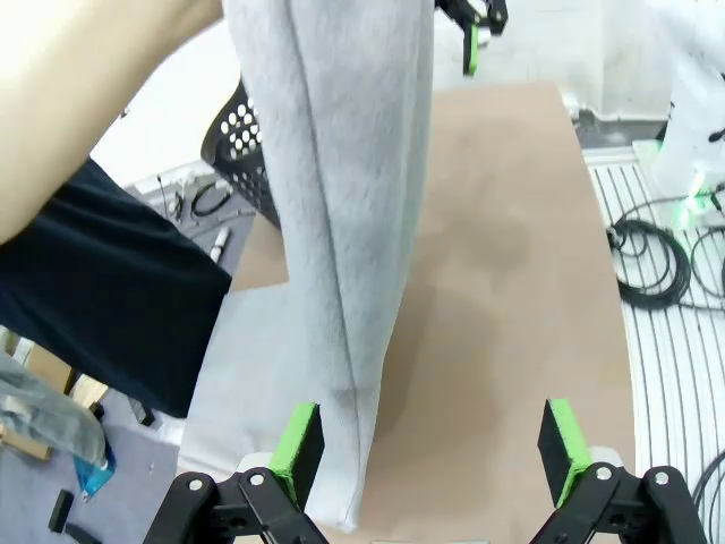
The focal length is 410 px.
<question>How far back from the lens is pixel 175,145 in metres?</question>
<answer>The camera is 1.107 meters from pixel 175,145.</answer>
<question>How far back from the lens is pixel 538,410 in metres?</question>
<answer>The camera is 0.410 meters from pixel 538,410.</answer>
<question>How far back from the lens is pixel 486,385 in metres?</question>
<answer>The camera is 0.448 meters from pixel 486,385.</answer>
<question>How far back from the lens is pixel 579,364 in metres?</question>
<answer>The camera is 0.420 meters from pixel 579,364.</answer>
<question>How far back from the lens is pixel 613,164 in metres?</question>
<answer>The camera is 0.704 meters from pixel 613,164.</answer>
